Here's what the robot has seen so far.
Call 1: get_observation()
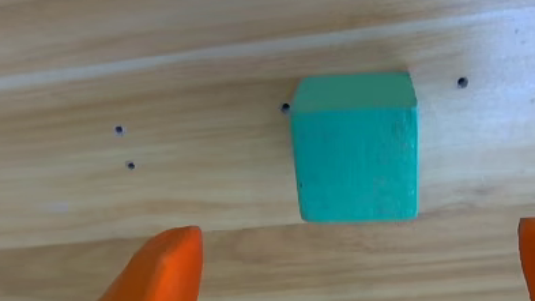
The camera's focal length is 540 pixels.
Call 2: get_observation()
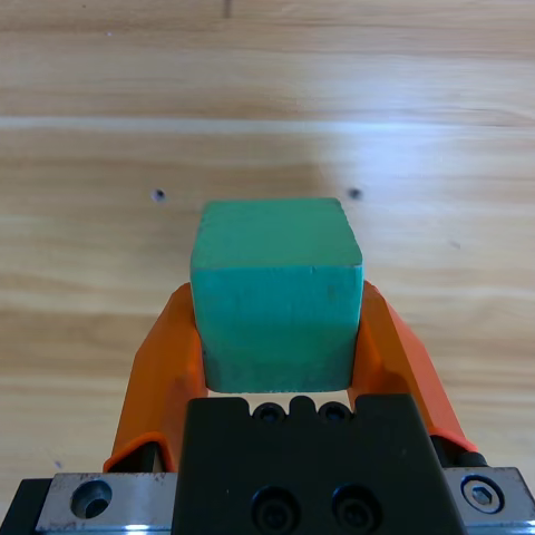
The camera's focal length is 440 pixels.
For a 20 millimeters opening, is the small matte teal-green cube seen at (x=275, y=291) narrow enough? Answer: no
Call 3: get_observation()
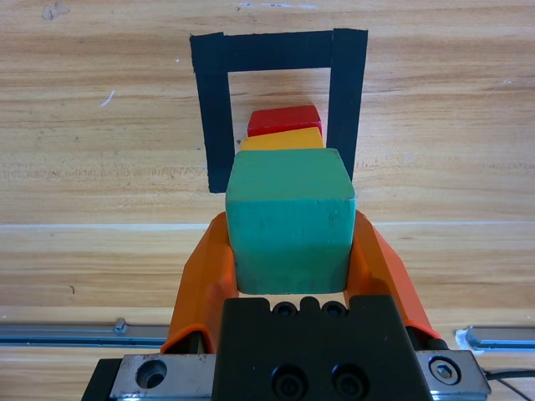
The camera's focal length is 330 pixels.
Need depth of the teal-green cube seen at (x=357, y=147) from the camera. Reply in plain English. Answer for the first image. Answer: The estimated depth of the teal-green cube seen at (x=357, y=147) from the camera is 169 millimeters.
